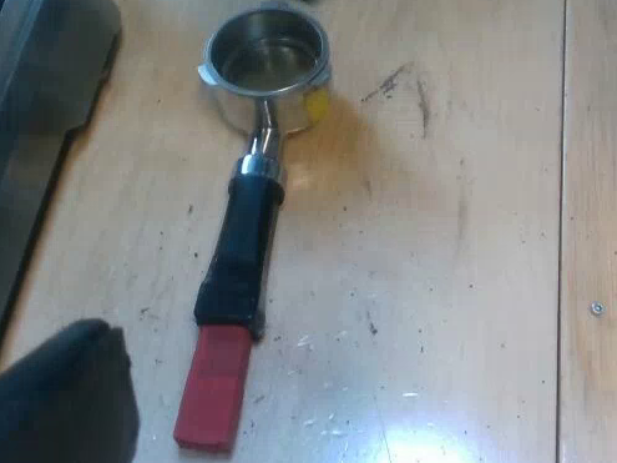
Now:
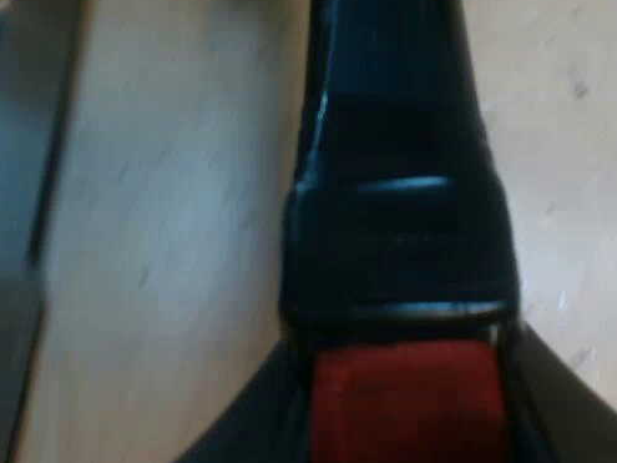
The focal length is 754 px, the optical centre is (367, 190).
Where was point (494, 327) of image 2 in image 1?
on the gripper
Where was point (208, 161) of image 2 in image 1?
hidden
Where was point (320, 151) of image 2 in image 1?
moved
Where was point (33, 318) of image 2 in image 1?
out of view
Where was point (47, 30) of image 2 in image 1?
out of view
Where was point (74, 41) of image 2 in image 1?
out of view
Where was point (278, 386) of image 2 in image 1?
on the gripper
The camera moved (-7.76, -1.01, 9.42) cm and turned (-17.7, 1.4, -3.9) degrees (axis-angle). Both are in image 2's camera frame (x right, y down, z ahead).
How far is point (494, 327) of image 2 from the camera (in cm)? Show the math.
In image 1: it moves with the camera, so can't triangulate
Estimated depth: about 8.4 cm
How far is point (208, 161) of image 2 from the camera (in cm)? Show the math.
In image 1: hidden, so can't triangulate
Estimated depth: about 23.0 cm
